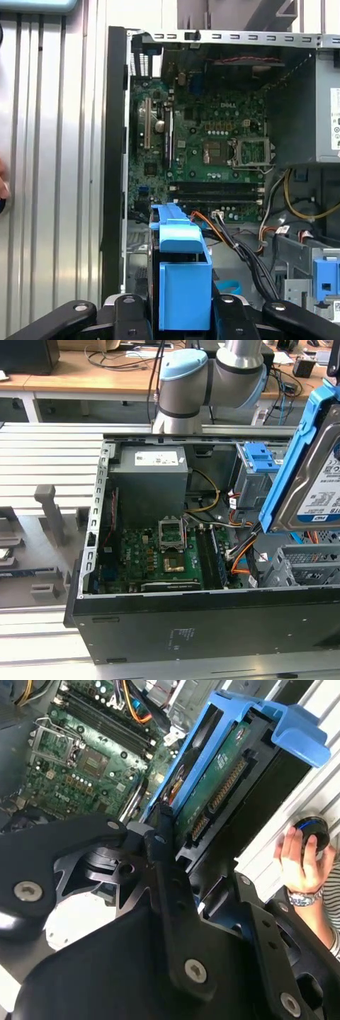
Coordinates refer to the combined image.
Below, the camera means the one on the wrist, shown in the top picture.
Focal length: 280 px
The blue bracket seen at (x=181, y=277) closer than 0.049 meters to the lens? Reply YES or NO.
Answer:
NO
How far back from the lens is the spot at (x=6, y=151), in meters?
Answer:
0.483 meters
